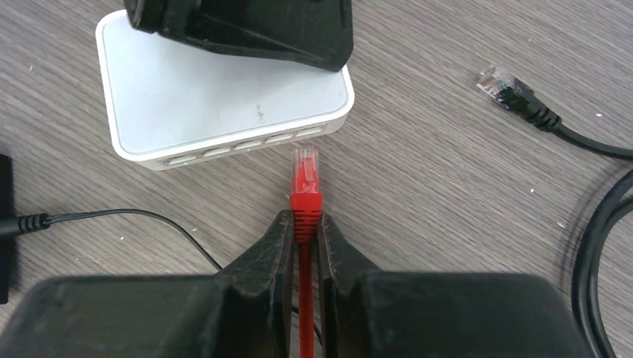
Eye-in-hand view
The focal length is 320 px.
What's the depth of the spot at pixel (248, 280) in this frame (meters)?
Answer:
0.075 m.
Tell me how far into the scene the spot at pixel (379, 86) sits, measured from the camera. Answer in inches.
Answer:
6.5 in.
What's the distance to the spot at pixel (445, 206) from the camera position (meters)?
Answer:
0.157 m.
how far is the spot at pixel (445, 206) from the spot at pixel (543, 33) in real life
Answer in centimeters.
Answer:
11.4 cm.
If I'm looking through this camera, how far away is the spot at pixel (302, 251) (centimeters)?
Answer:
13.7 cm.
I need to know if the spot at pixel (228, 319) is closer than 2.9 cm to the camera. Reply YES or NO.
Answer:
NO.
